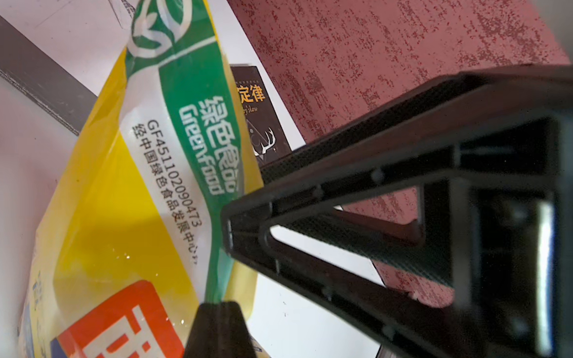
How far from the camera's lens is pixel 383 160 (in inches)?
3.21

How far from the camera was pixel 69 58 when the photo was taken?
299mm

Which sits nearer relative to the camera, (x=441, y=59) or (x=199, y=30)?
(x=199, y=30)

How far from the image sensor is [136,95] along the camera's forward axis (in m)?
0.105

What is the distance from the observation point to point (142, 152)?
10.6 centimetres

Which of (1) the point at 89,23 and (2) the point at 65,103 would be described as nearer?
(2) the point at 65,103

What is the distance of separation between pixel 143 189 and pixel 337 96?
0.534m

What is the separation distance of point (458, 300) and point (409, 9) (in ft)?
1.665

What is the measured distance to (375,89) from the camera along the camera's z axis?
571 millimetres

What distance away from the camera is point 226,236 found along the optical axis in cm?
10.5

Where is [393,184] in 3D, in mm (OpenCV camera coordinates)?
(23, 1, 81)

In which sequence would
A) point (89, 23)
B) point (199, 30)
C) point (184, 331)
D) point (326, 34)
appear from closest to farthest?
point (199, 30)
point (184, 331)
point (89, 23)
point (326, 34)

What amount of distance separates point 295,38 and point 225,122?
54.2 cm

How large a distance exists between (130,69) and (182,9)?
0.028 metres

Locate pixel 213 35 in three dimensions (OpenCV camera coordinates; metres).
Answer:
(-0.024, -0.045, 0.102)

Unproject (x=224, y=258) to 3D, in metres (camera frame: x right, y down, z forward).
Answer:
(-0.023, 0.026, 0.121)

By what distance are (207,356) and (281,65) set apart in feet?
2.000

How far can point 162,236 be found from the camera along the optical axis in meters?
0.117

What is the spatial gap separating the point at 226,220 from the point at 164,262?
0.111 feet

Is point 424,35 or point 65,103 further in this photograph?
point 424,35

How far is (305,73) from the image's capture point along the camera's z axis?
0.618 meters

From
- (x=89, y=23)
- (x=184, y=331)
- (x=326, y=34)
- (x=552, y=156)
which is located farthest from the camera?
(x=326, y=34)

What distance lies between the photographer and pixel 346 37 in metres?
0.559
